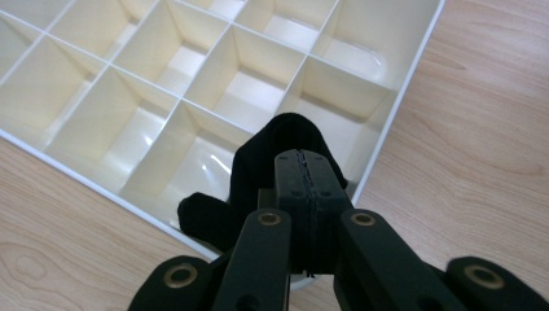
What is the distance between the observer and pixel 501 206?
0.19 metres

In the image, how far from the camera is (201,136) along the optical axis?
8.56 inches

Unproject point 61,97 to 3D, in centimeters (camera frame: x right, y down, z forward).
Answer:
(-17.0, -4.6, 22.3)

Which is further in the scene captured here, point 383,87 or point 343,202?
point 383,87

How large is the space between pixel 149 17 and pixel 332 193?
0.623ft

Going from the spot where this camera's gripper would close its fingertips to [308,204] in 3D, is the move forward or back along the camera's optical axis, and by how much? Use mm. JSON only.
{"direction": "back", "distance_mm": 33}

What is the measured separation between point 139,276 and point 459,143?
0.25 metres

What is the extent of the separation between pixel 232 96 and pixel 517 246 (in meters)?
0.23

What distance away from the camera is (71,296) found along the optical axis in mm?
192

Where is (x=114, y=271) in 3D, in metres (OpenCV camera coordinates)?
(-0.111, 0.081, 0.195)

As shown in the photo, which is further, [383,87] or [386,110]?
[383,87]

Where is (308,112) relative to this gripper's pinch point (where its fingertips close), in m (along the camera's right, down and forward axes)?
(0.018, -0.040, 0.108)

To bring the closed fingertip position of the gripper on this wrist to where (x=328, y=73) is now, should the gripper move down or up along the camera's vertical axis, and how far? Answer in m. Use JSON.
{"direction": "up", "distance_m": 0.061}

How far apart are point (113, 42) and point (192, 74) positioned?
0.08m

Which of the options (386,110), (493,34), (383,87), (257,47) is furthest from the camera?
(493,34)

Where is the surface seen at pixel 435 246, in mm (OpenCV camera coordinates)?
(109, 62, 189)

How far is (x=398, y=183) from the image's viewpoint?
0.664 ft

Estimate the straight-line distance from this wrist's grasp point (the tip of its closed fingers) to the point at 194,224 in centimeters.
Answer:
4.6

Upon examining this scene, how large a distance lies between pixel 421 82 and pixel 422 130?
0.137 feet

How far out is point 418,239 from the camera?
0.19 metres

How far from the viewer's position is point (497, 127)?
21.1 cm

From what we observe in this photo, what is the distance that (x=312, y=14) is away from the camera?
23.5 centimetres

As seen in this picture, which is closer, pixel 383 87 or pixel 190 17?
pixel 383 87

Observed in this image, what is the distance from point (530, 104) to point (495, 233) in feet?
0.35

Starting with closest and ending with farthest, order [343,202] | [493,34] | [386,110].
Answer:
1. [343,202]
2. [386,110]
3. [493,34]

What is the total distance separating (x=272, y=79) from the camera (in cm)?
23.0

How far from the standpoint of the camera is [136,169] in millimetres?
163
